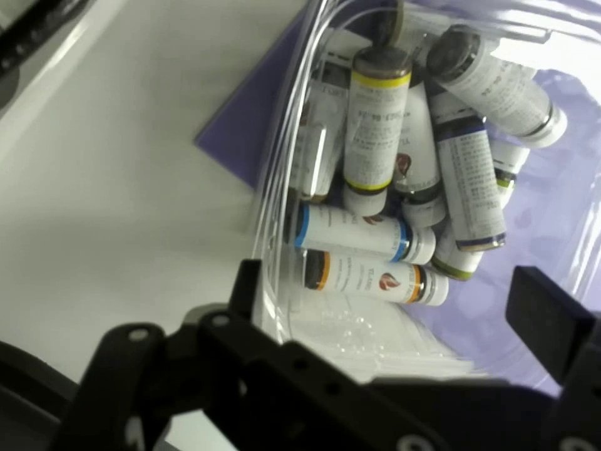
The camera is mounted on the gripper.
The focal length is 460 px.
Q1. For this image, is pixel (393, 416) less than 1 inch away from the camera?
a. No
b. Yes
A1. a.

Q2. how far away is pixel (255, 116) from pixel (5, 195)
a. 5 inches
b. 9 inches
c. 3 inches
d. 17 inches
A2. a.

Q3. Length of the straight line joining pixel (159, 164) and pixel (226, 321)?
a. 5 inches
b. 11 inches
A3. a.

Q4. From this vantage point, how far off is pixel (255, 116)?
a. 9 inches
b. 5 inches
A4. a.

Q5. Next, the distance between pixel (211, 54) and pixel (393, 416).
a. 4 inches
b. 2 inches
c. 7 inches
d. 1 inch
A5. c.

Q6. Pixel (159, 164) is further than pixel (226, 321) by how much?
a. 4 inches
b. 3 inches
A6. a.

